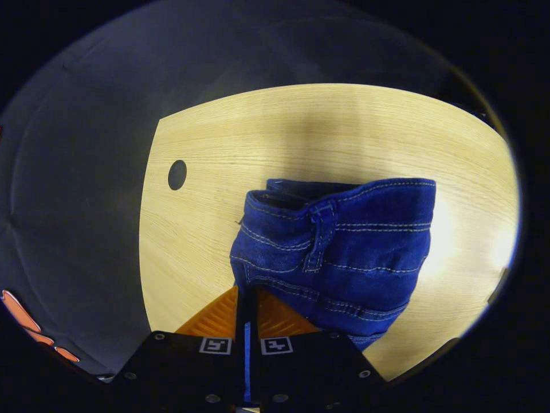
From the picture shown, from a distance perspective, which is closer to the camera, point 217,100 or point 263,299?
point 263,299

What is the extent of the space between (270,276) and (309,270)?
0.03 m

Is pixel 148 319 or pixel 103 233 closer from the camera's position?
pixel 103 233

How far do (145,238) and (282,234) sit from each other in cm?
34.3

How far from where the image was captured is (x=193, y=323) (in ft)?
0.24

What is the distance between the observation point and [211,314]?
0.288 feet

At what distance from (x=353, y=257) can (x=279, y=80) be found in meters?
0.54

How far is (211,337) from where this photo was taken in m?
0.06

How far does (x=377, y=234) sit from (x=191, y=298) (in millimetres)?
281

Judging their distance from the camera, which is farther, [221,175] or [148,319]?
[148,319]

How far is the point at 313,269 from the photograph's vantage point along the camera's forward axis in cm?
14.1

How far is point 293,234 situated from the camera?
0.14m

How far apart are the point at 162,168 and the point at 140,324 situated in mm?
518

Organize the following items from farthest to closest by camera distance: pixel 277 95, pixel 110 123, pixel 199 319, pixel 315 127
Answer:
1. pixel 110 123
2. pixel 277 95
3. pixel 315 127
4. pixel 199 319

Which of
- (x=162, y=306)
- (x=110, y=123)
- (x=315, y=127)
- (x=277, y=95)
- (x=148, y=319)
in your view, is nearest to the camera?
(x=315, y=127)

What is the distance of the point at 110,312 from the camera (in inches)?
8.90

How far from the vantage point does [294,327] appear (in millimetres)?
78

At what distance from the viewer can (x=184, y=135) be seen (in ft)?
0.89

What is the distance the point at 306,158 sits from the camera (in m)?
0.17

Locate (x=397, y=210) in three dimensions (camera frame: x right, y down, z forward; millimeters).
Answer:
(97, 3, 119)

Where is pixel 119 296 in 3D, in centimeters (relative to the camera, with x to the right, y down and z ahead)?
(-36.2, 25.2, 26.5)

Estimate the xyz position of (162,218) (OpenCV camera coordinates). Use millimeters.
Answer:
(-201, 24, 284)

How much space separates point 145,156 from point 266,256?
385 millimetres
